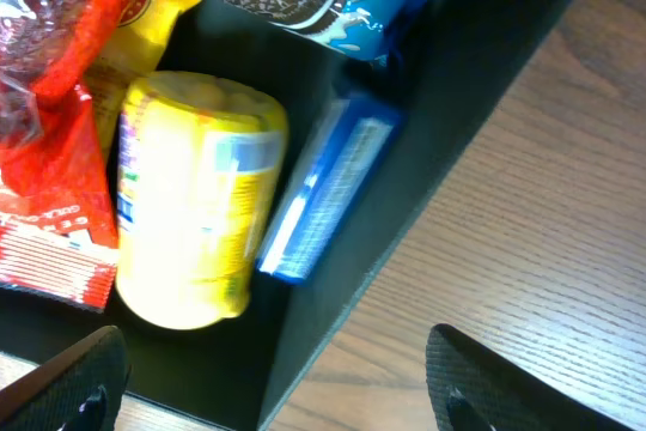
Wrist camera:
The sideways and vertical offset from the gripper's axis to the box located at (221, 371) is 2 cm to the left and 6 cm down.
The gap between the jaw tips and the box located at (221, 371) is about 8 cm.
